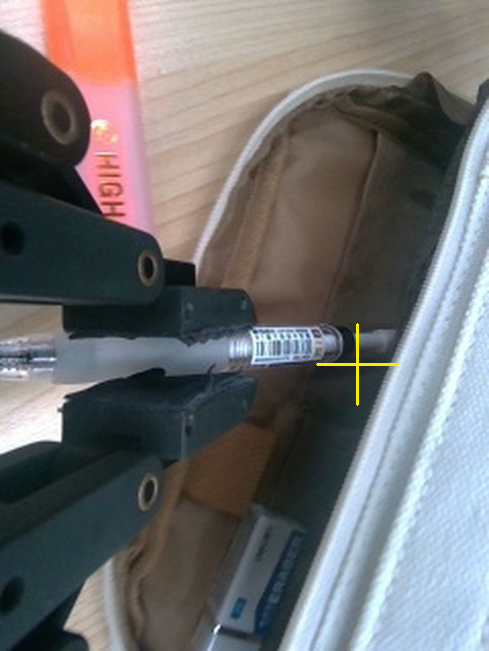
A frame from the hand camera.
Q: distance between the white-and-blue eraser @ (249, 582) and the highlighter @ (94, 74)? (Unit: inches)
6.0 inches
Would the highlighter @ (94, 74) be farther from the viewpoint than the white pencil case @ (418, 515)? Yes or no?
yes
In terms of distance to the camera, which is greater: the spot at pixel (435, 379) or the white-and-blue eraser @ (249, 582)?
the white-and-blue eraser @ (249, 582)
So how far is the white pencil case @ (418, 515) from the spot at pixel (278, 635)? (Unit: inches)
3.0 inches
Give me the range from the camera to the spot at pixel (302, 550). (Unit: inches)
5.4 inches
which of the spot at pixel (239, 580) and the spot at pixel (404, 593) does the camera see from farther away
the spot at pixel (239, 580)
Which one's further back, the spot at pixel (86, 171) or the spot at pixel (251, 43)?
the spot at pixel (251, 43)
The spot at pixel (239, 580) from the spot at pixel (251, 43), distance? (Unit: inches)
7.1 inches
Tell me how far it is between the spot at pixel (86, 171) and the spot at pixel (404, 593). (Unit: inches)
4.8 inches
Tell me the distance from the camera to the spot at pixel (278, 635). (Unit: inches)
5.2 inches
